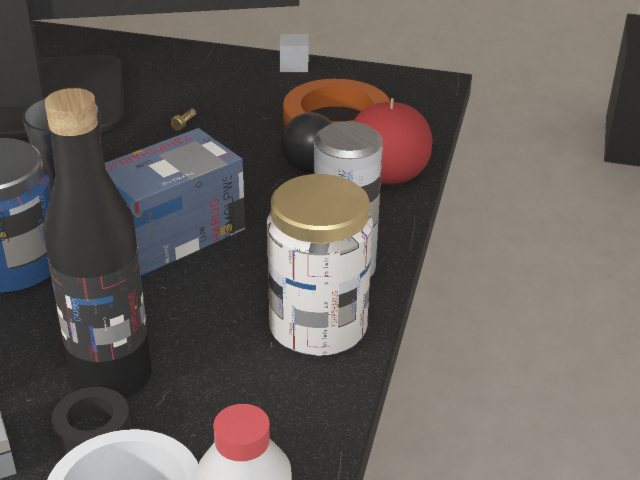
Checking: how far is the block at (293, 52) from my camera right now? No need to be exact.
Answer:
Around 1.14m.
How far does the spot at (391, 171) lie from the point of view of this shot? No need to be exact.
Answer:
Around 0.93m.
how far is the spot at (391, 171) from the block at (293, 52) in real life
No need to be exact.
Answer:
Around 0.28m.
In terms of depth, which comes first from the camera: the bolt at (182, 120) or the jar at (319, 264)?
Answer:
The jar.
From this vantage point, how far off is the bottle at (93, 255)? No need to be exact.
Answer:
Around 0.65m.
